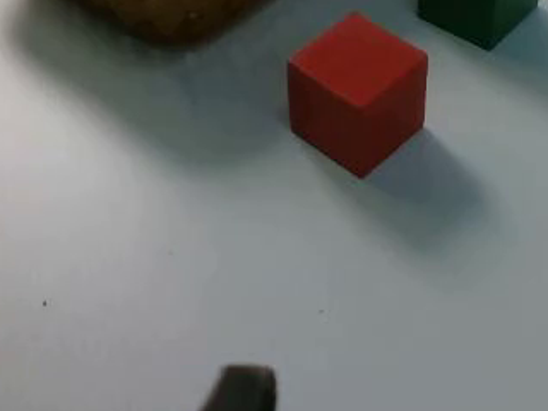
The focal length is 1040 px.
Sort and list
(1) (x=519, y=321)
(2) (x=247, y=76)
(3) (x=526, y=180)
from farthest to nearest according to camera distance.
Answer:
1. (2) (x=247, y=76)
2. (3) (x=526, y=180)
3. (1) (x=519, y=321)

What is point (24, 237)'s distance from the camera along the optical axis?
504 mm

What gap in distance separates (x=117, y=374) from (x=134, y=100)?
16.7 cm

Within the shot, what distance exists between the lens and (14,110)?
0.560 metres

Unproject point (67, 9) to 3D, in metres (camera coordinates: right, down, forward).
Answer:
(-0.120, -0.115, 0.611)

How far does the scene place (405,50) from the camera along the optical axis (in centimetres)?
49.7

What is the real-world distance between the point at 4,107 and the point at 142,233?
122mm

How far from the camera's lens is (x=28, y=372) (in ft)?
1.497

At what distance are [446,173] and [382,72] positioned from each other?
0.205 ft

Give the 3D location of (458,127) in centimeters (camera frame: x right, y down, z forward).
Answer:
(9.5, -4.0, 53.2)

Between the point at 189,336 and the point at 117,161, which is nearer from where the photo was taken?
the point at 189,336

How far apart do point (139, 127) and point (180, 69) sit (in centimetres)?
4.7

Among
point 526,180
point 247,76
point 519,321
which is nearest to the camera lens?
point 519,321

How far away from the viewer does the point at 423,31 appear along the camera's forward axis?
58.2cm

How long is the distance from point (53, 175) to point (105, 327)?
0.322 ft

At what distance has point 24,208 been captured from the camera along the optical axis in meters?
0.516

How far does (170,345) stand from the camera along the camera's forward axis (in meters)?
0.460

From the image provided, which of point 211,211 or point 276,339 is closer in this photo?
point 276,339

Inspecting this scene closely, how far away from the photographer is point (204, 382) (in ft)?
1.468

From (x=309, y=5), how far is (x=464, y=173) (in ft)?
0.504

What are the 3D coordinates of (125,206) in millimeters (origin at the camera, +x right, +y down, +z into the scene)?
(-72, 0, 512)

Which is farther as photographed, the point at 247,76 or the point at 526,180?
the point at 247,76

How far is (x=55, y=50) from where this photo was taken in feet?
1.932
